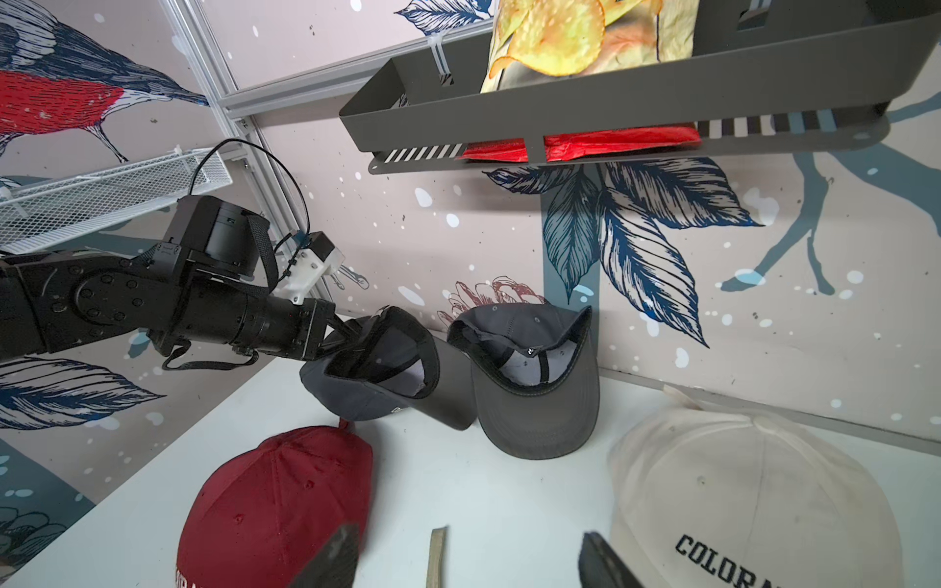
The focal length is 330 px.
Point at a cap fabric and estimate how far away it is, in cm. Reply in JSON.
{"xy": [527, 346], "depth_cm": 48.9}
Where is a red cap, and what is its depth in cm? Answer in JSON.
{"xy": [272, 505], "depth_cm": 31.6}
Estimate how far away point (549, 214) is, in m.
0.472
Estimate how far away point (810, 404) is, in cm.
41.9
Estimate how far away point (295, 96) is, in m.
0.494
